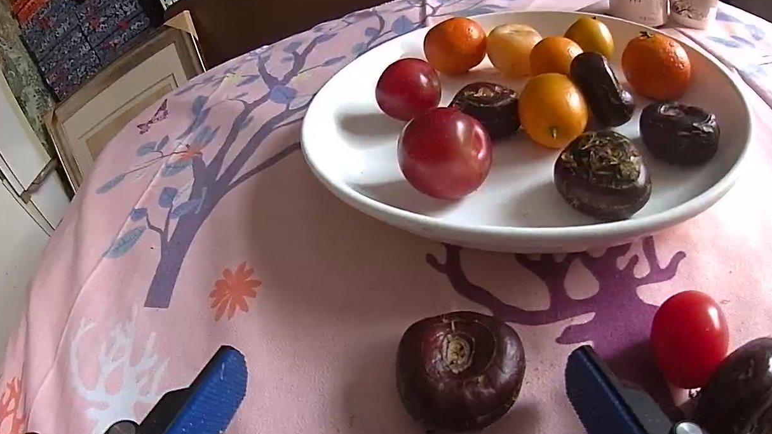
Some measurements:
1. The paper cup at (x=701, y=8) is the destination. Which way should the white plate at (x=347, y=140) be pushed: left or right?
right
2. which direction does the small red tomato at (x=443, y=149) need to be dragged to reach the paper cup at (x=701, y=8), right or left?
right
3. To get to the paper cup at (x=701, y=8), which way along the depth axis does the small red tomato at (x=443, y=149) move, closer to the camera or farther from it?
farther
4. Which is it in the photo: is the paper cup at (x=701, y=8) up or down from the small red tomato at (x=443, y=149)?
up
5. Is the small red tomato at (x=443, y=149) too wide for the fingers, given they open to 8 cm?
no
